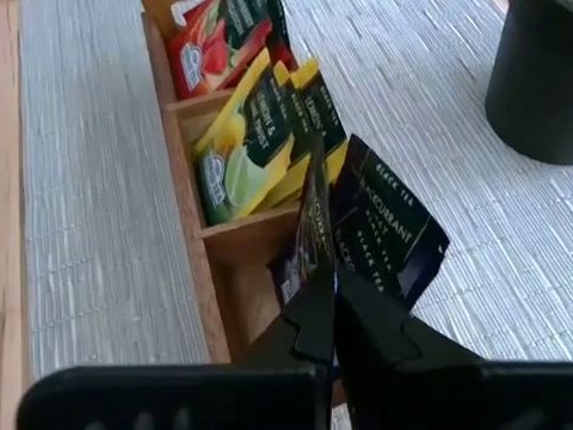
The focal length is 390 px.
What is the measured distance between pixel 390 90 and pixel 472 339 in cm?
16.6

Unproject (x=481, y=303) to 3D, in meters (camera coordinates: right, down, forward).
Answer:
(0.101, 0.046, 0.195)

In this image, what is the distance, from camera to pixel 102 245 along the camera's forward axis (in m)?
0.23

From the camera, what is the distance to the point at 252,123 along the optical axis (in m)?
0.18

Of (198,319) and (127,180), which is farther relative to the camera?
(127,180)

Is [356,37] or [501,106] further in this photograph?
[356,37]

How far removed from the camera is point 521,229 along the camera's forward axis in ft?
0.69

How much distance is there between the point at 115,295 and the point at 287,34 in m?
0.17

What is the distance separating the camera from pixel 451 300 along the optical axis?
0.20 metres

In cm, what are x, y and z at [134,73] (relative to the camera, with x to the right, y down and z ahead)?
(-11.1, -10.4, 28.5)

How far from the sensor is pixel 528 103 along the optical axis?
20.0 centimetres

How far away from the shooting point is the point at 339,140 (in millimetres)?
170

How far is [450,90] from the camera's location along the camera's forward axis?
10.16 inches

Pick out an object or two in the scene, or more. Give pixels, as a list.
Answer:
- dark sachet [315,240]

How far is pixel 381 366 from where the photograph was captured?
62 mm

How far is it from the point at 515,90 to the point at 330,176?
0.12 meters

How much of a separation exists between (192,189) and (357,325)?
0.13m
